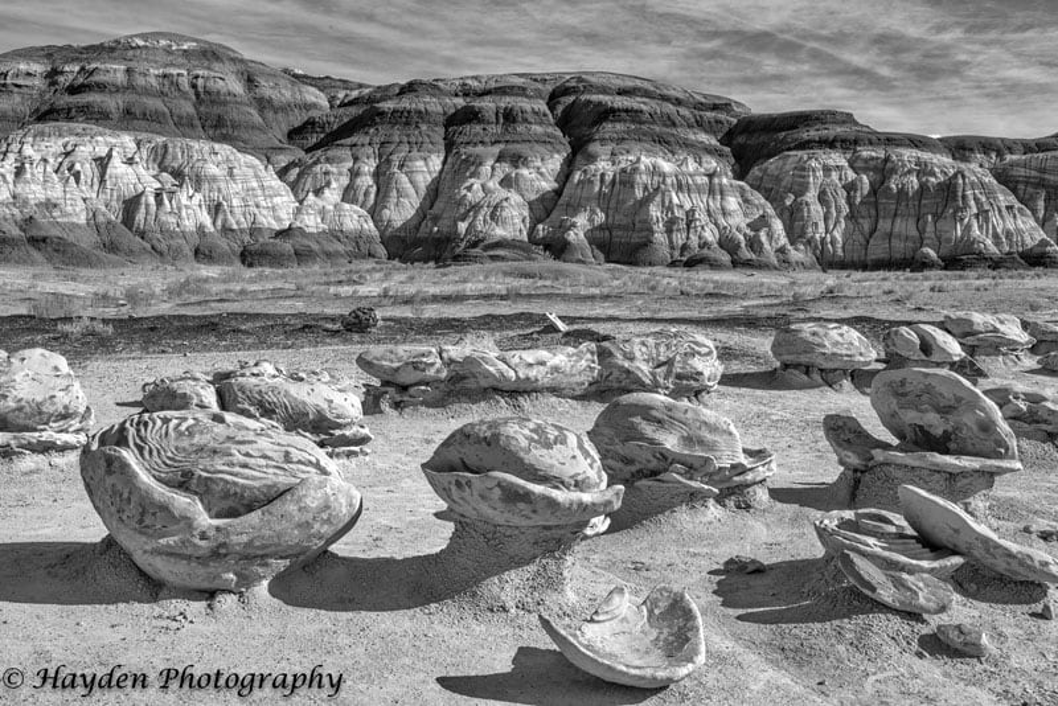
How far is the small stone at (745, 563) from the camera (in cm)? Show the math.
Opposite edges: (723, 562), (767, 568)
True span ≈ 29.8 cm
Apparent span = √((767 − 723)² + (568 − 562)²) = 44 px
Focal length ≈ 870 px
Distance from the camera = focal length × true span / apparent span = 870 × 29.8 / 44 = 589.2 cm
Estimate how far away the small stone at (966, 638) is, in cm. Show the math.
Opposite edges: (934, 631), (991, 647)
True span ≈ 31.3 cm
Apparent span = √((991 − 934)² + (647 − 631)²) = 59 px
Distance from the camera = focal length × true span / apparent span = 870 × 31.3 / 59 = 461.5 cm
